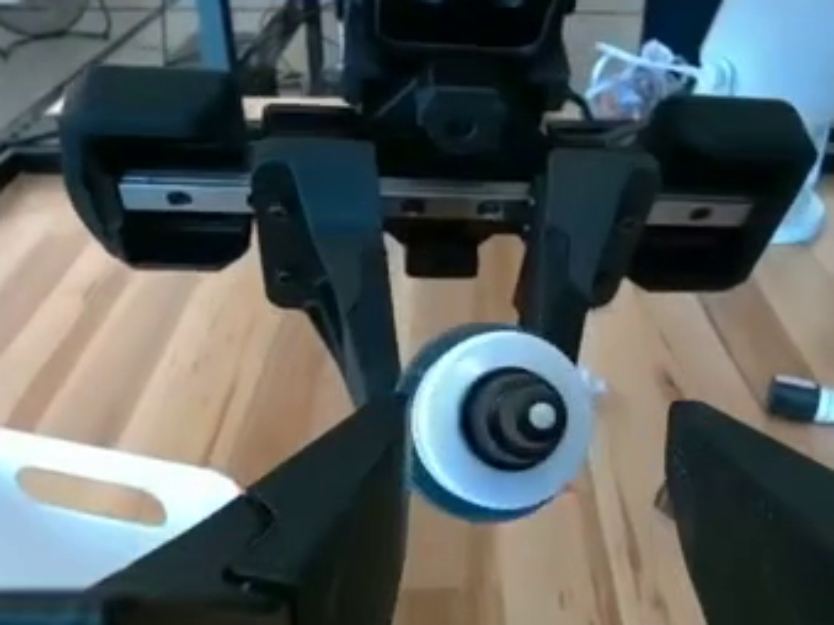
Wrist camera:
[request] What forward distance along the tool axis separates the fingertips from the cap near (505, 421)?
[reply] 0.4 in
